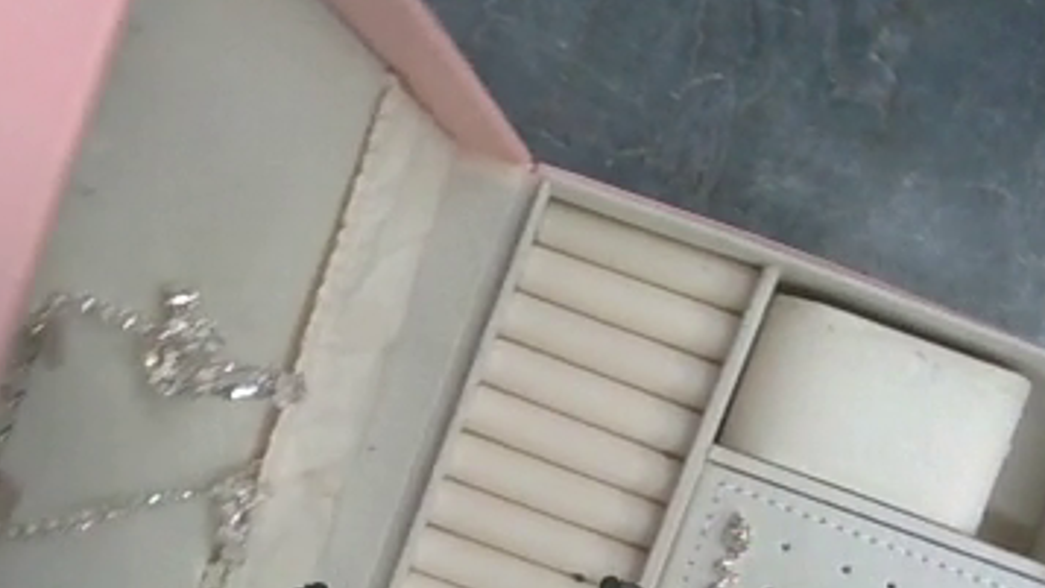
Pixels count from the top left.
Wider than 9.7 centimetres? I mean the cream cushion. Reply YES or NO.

NO

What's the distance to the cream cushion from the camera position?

Around 29.3 centimetres.

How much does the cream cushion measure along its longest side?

It measures roughly 7.0 centimetres.

